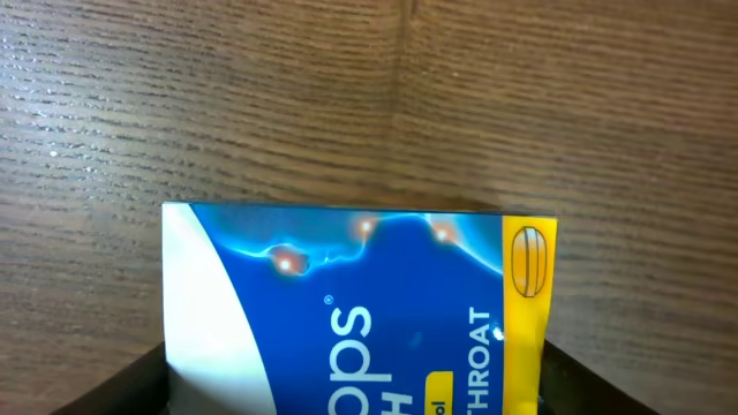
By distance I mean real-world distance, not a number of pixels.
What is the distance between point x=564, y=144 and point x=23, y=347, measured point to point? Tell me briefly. Somewhere around 16.2 centimetres.
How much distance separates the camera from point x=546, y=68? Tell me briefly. Roughly 10.7 centimetres from the viewpoint.
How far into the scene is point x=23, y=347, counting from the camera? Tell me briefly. Looks like 10.1 centimetres.
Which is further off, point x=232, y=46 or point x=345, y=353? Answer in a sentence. It's point x=232, y=46.
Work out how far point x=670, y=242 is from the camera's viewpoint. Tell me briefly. Approximately 11.2 centimetres.
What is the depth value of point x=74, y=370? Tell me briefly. 10.2 centimetres from the camera.
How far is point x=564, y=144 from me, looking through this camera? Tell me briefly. Close to 10.9 centimetres.
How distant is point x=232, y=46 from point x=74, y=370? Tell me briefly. approx 9.9 centimetres
